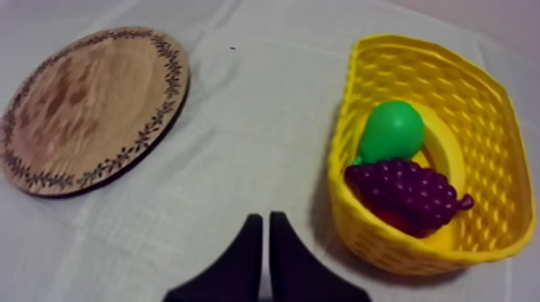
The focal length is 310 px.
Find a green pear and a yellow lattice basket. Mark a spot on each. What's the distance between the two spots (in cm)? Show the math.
Green pear: pixel (392, 132), depth ~ 28.6 cm
Yellow lattice basket: pixel (490, 112), depth ~ 28.1 cm
Difference in the image plane ~ 12.3 cm
Depth difference = 28.6 - 28.1 = 0.5 cm
Total distance = sqrt(difference in the image plane**2 + depth difference**2) = sqrt(12.3**2 + 0.5**2) = 12.3 cm
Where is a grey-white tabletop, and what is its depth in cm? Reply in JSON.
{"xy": [257, 144], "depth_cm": 33.1}
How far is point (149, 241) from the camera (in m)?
0.266
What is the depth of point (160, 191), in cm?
29.5
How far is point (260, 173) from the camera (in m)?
0.312
